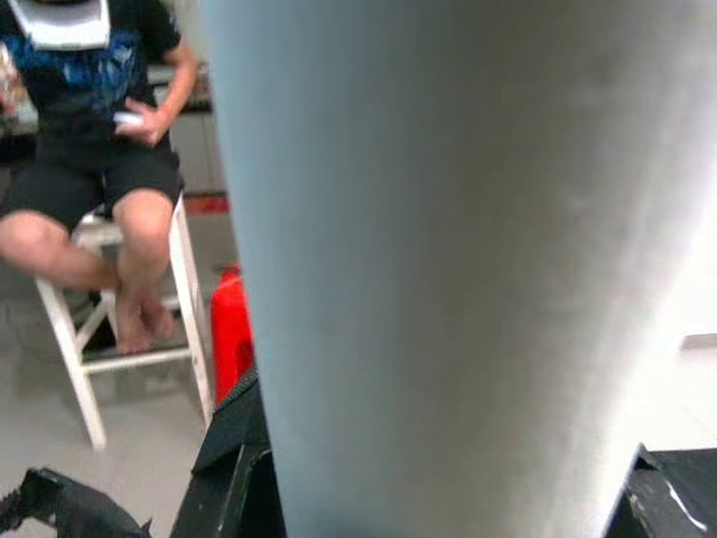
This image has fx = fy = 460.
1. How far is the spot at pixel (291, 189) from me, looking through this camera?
Roughly 42 mm.
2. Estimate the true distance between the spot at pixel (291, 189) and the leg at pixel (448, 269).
roughly 16 mm
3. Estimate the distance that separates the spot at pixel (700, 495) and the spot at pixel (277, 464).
Straight line: 334 mm.
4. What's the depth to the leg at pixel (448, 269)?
Its depth is about 41 mm.
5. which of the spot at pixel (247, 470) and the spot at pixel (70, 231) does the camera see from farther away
That would be the spot at pixel (70, 231).
